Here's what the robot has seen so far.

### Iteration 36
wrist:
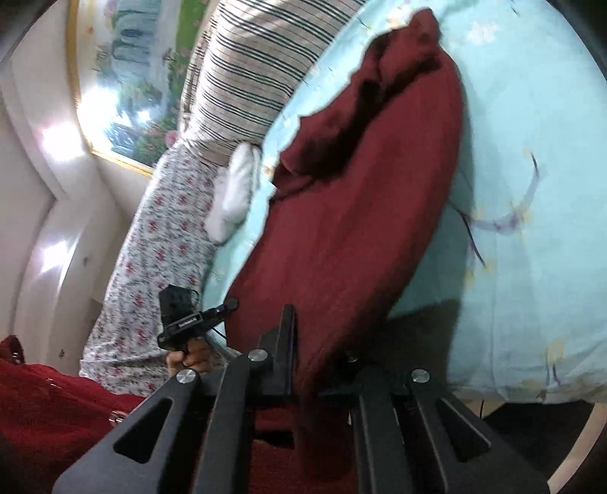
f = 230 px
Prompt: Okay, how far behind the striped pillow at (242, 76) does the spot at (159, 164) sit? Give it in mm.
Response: around 325 millimeters

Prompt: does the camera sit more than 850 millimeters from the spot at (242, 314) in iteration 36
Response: no


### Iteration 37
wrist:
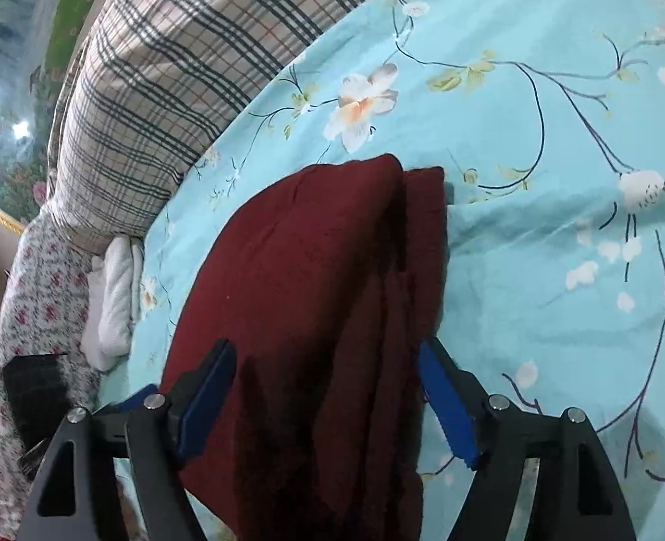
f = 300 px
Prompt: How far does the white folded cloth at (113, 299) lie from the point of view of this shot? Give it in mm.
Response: around 590 millimeters

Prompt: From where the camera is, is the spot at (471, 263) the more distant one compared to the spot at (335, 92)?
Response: no

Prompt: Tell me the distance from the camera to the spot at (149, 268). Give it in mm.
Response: around 587 millimeters


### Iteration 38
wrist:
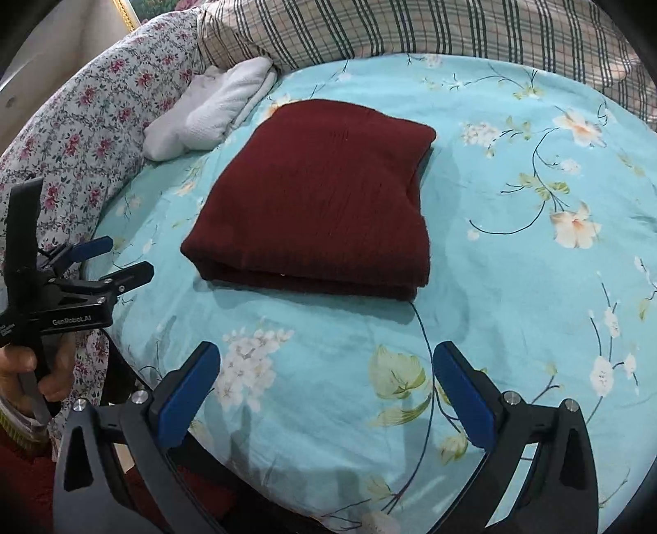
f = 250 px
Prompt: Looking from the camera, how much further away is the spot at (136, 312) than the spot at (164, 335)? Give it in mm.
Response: around 35 millimeters

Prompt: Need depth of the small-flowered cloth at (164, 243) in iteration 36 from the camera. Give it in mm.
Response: around 728 millimeters

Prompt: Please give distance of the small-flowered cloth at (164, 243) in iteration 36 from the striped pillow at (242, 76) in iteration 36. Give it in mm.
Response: around 623 millimeters

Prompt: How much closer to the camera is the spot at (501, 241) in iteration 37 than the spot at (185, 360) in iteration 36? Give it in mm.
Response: 221 millimeters

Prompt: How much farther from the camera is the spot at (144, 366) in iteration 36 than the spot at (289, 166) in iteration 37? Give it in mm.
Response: 212 millimeters

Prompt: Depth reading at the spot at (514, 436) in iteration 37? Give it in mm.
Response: around 58 millimeters

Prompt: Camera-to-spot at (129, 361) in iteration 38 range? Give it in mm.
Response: around 235 millimeters

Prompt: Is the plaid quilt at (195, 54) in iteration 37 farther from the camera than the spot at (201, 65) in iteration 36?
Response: no

